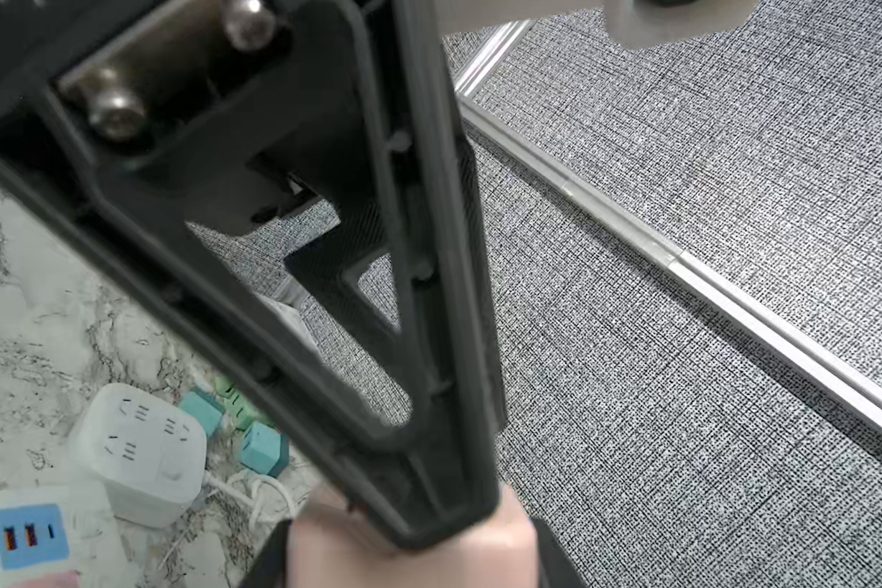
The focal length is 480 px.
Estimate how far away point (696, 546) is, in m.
0.494
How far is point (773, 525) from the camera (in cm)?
46.7
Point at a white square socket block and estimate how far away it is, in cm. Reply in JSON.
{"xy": [137, 444], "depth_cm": 38.5}
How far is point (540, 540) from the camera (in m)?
0.085
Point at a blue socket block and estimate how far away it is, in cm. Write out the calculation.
Pixel: (31, 540)
Opposite edges: (24, 506), (36, 563)
Span in the image = sqrt((36 - 24)^2 + (563 - 506)^2) = 58 px
Actual span: about 3.3 cm
Distance = focal length * actual span / span in the image = 480 * 3.3 / 58 = 27.3 cm
